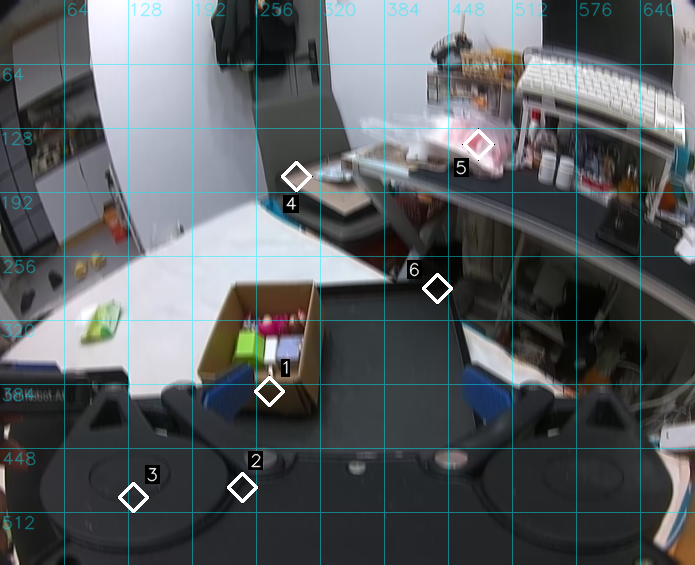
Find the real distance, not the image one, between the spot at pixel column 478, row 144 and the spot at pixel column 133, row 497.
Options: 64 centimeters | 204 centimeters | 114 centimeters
64 centimeters
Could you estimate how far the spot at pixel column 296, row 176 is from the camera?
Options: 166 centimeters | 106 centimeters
106 centimeters
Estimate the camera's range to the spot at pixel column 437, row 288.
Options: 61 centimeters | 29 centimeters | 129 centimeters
61 centimeters
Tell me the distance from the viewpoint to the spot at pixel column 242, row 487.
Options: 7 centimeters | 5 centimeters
5 centimeters
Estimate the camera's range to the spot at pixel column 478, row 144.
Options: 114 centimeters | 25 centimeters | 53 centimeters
53 centimeters
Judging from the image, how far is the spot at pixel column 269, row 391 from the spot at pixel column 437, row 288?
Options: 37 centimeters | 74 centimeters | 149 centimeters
37 centimeters
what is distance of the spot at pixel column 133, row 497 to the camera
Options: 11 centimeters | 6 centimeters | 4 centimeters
4 centimeters
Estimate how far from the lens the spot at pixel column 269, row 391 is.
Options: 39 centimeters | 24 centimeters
39 centimeters
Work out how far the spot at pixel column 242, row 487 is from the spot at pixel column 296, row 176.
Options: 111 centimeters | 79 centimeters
111 centimeters
